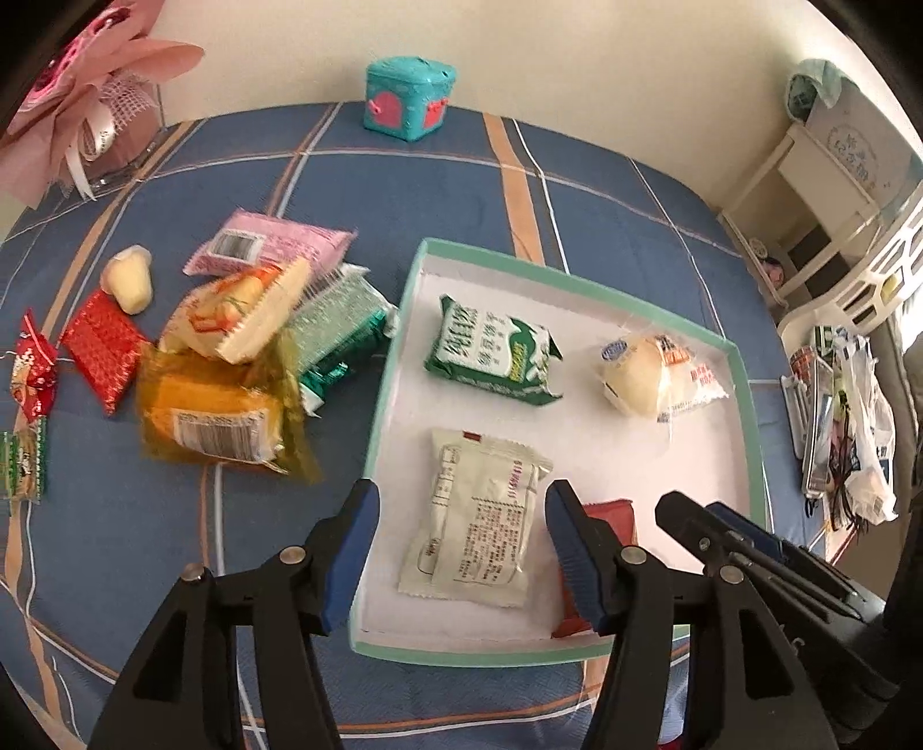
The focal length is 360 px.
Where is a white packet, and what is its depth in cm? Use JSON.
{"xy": [478, 519], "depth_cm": 16.1}
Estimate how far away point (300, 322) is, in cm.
16.6
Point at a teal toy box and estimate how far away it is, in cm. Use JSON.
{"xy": [410, 98], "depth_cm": 25.4}
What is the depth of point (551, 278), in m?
0.227
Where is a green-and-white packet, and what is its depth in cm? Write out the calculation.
Location: (492, 356)
Opposite edges: (438, 335), (548, 368)
Apparent span = √((548 − 438)² + (368 − 335)²) = 115 px
True span ≈ 6.3 cm
Distance from the camera = focal length × true span / apparent span = 360 × 6.3 / 115 = 19.7 cm
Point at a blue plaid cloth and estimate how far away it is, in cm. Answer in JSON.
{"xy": [403, 184], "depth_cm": 26.4}
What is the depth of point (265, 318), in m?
0.138
